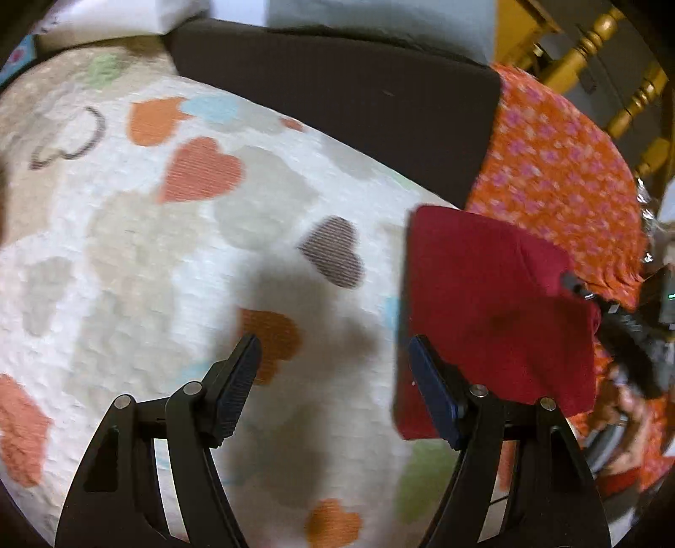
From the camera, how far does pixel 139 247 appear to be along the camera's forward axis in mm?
174

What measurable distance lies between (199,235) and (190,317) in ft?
0.24

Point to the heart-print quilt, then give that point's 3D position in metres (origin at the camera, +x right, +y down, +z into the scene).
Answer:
(168, 262), at (-0.136, -0.012, 0.184)

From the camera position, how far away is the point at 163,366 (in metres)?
0.15

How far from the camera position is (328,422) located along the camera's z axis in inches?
7.40

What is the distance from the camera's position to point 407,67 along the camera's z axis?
280 millimetres

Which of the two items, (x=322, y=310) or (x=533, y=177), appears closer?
(x=322, y=310)

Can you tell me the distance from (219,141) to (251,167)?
0.178 ft

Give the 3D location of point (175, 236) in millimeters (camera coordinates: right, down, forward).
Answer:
(-137, -36, 194)

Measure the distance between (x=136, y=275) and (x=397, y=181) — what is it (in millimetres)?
374

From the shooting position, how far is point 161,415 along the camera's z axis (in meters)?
0.06

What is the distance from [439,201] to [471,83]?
0.722 feet

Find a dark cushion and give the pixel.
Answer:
(337, 88)

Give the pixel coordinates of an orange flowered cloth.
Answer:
[561, 176]

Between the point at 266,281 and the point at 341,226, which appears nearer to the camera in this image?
the point at 266,281

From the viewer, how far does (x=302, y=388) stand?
19.2 cm

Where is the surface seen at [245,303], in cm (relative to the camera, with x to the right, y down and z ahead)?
(-7.1, 2.1, 20.3)

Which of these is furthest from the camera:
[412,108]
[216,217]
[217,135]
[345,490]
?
[412,108]

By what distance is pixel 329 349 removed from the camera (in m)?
0.22

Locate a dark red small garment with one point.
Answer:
(490, 312)

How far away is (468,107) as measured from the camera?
0.990 ft
